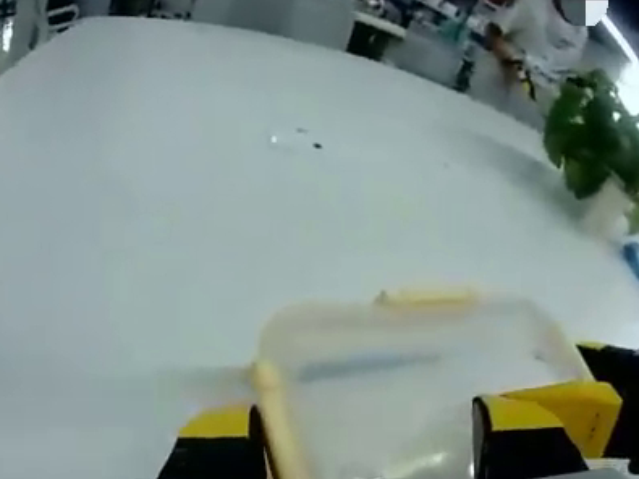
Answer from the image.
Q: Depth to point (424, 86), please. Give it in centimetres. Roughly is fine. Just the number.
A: 88
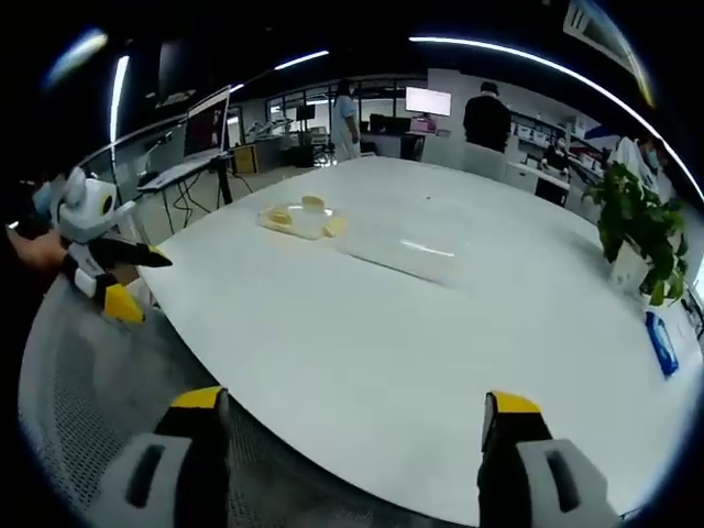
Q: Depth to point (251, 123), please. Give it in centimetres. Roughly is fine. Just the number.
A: 453
